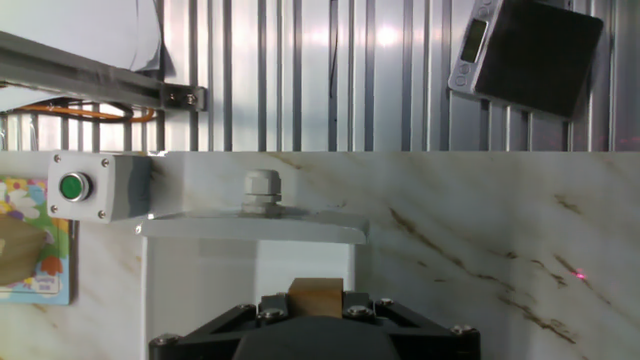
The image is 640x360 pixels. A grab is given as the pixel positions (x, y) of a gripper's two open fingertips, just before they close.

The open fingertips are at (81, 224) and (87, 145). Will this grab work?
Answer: Yes

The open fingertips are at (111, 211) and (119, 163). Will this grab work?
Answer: No

